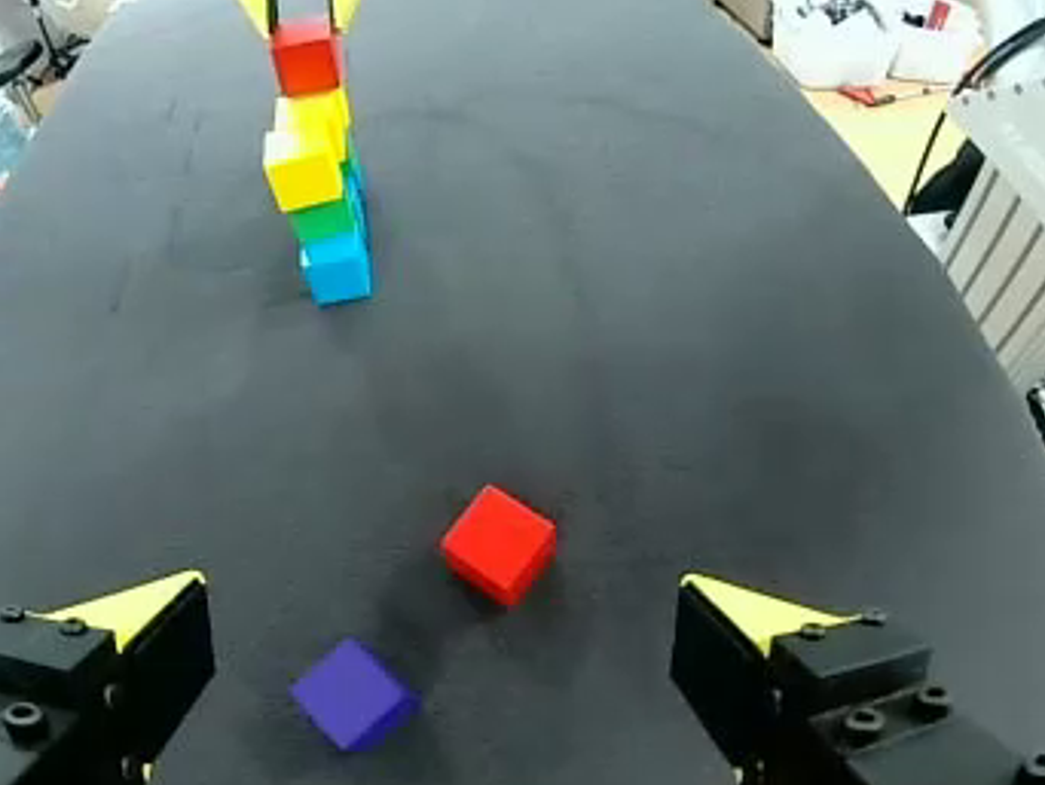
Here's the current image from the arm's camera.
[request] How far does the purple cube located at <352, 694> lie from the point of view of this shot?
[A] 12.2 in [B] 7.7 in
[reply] [B]
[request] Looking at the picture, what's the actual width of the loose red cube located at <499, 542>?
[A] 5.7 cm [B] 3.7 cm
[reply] [B]
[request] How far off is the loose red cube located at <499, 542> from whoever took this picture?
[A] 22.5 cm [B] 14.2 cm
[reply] [A]
